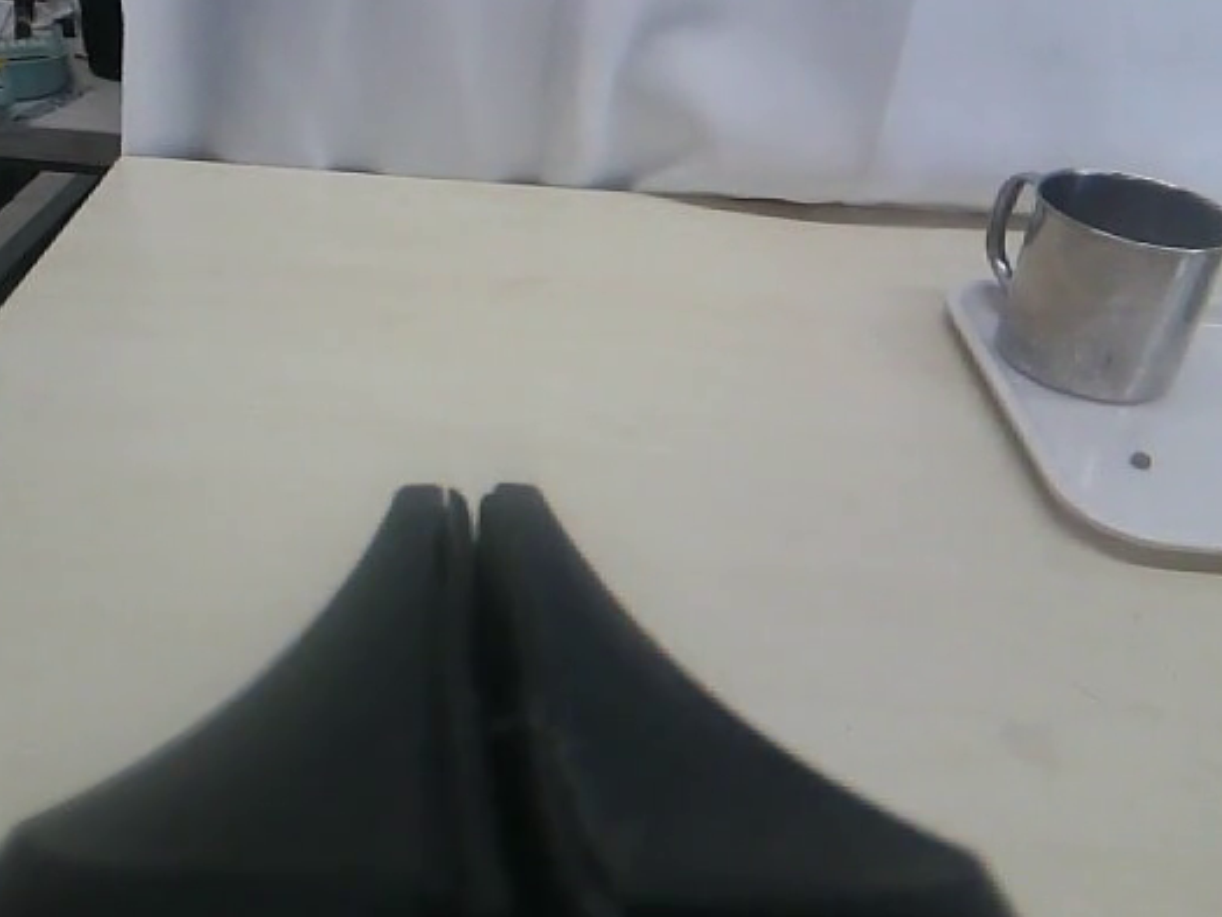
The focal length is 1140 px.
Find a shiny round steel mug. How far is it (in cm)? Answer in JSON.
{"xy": [1106, 285], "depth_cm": 49.6}
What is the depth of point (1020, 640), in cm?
40.0
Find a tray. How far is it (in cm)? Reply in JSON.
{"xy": [1143, 472], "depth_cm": 49.1}
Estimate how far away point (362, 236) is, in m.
0.645
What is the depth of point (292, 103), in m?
0.699
